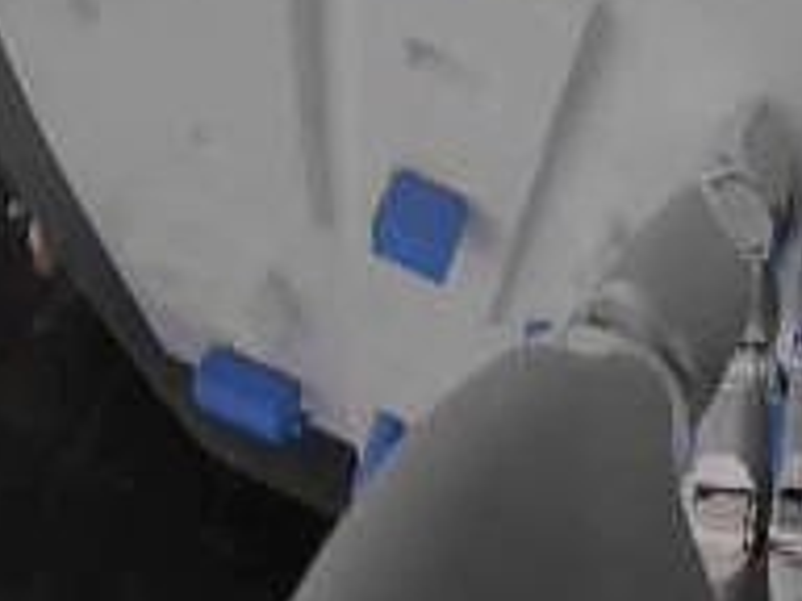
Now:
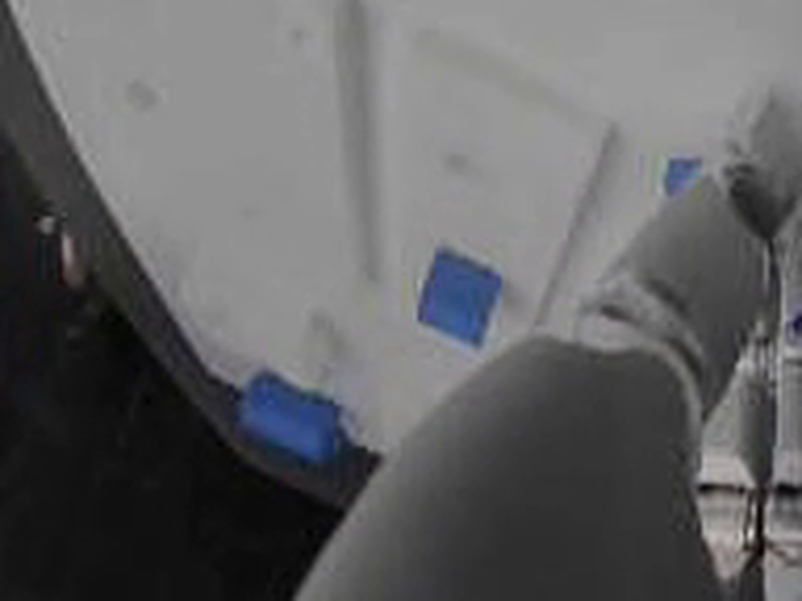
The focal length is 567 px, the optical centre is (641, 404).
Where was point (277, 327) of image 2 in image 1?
[228, 286]
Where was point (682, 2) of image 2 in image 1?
out of view
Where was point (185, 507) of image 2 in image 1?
[151, 503]
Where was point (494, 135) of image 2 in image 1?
[464, 12]
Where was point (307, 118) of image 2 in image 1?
[252, 9]
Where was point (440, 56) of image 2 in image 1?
out of view
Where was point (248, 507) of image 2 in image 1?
[215, 504]
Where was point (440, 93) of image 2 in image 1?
out of view
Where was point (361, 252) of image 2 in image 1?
[312, 182]
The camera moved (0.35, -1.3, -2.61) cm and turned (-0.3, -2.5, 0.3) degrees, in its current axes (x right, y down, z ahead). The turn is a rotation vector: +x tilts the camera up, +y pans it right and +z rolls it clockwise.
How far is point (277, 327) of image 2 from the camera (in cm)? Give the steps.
Match in image 1: (228, 286)
Lens distortion: too large to triangulate
Depth by eye ≈ 26.0 cm
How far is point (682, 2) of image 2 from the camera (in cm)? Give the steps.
Match in image 1: out of view, so can't triangulate
Depth by eye ≈ 10.5 cm
